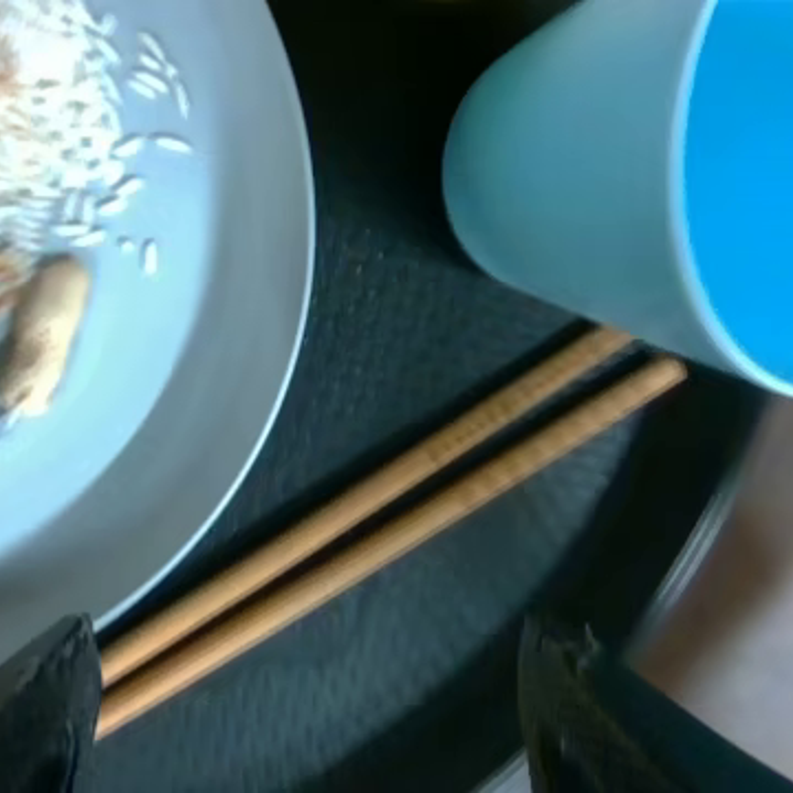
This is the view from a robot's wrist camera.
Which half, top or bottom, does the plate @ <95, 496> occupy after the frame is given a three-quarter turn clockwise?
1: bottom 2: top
1
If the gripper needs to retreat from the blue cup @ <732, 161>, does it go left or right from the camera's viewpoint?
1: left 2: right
1
